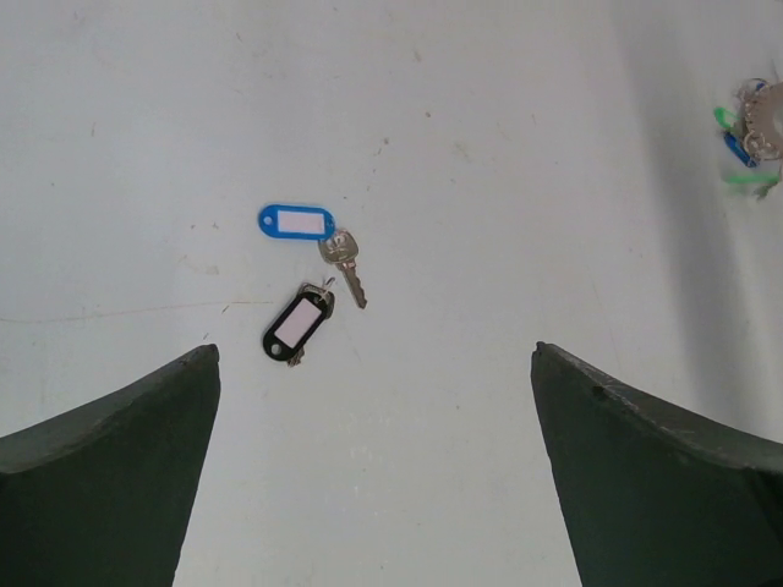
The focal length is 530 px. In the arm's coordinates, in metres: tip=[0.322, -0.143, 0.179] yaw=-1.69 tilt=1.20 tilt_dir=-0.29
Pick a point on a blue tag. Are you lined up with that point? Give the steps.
Blue tag: pixel (304, 223)
Where the gripper would land, going straight down: (259, 407)
Gap right in the picture ≈ 0.020 m
Gap up in the picture ≈ 0.116 m
Picture right, in the arm's axes = (cos(yaw), sin(yaw)) = (cos(-1.69), sin(-1.69)) = (-0.119, -0.993)
Picture up, in the arm's axes = (-sin(yaw), cos(yaw)) = (0.993, -0.119)
Move = gap right × picture right + gap up × picture up = 0.020 × (-0.119, -0.993) + 0.116 × (0.993, -0.119) = (0.113, -0.034) m
Target = tip + move = (0.322, -0.143) + (0.113, -0.034) = (0.435, -0.177) m
Distance to move = √(0.113² + (-0.034)²) = 0.118 m
Lined up (within 0.02 m)? 0.118 ≥ 0.02, so no
